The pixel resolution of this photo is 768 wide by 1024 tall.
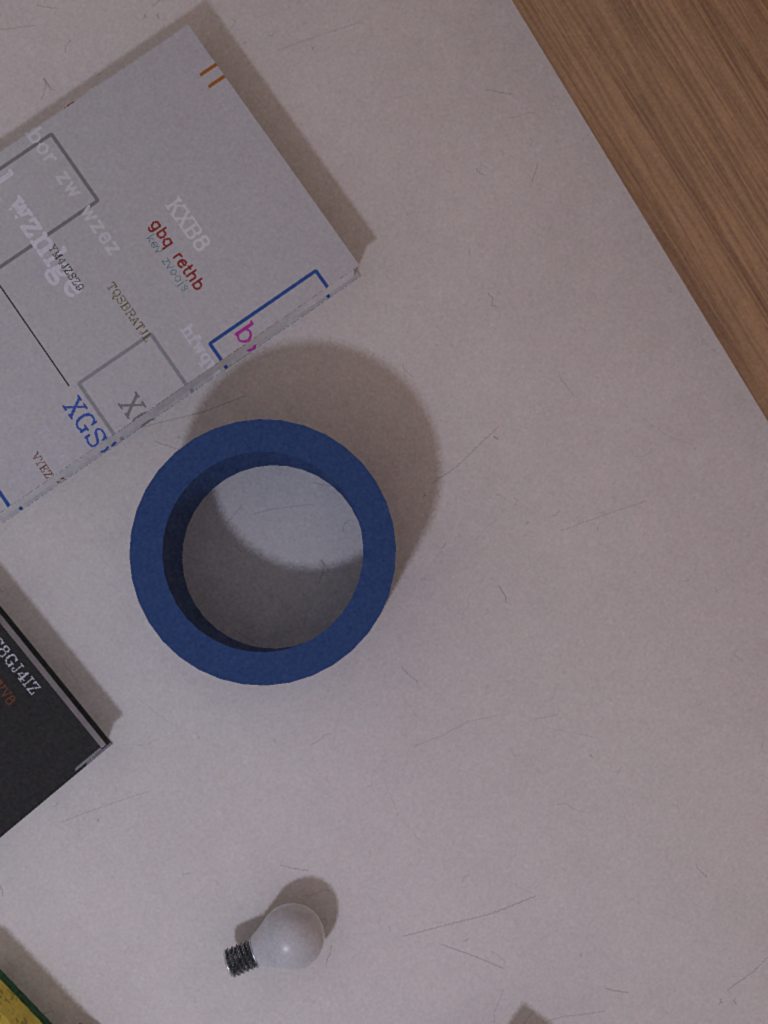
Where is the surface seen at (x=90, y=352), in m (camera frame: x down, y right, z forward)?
(-0.065, -0.119, 0.523)

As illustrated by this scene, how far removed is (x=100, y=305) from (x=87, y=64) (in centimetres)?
11.1

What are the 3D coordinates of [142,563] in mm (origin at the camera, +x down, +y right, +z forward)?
(19, -91, 487)

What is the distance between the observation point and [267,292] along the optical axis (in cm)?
52.5

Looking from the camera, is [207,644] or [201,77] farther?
[201,77]

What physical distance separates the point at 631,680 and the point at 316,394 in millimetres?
176

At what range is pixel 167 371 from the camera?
1.713 ft

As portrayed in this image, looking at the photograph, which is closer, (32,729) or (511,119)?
(32,729)

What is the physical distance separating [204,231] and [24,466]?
120 mm

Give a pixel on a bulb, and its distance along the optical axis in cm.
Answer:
[279,942], 49.9 cm

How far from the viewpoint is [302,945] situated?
1.639ft

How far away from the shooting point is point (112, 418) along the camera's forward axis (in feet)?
1.709

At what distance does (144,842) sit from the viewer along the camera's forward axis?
52.7 cm

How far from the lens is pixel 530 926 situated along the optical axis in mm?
524

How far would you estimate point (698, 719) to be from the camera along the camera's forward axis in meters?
0.530

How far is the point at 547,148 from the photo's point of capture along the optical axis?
548 mm

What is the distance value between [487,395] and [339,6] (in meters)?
0.179

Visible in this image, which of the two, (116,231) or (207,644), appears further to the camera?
(116,231)
